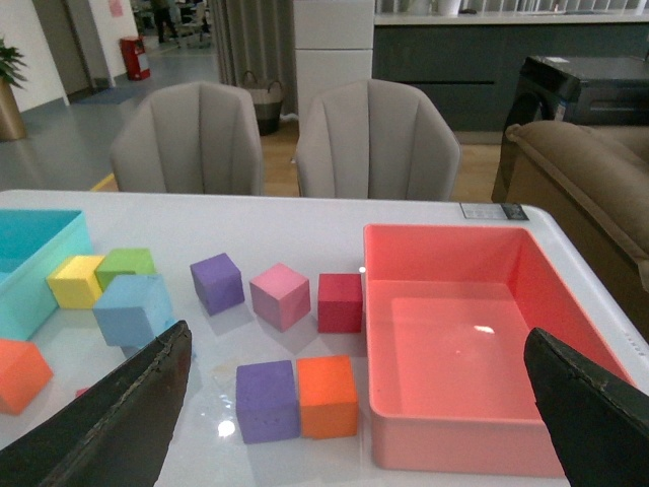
Prompt: Please tell me how long the orange cube at (327, 393) is.
Response: roughly 8.4 cm

Prompt: In the real world, how wide is the purple cube at (266, 399)?
Response: roughly 6.3 cm

Prompt: If I'm looking through this camera, how far away is the orange cube at (327, 393)?
Response: roughly 41.0 cm

Prompt: In the real world, how wide is the orange cube at (327, 393)?
Response: roughly 5.8 cm

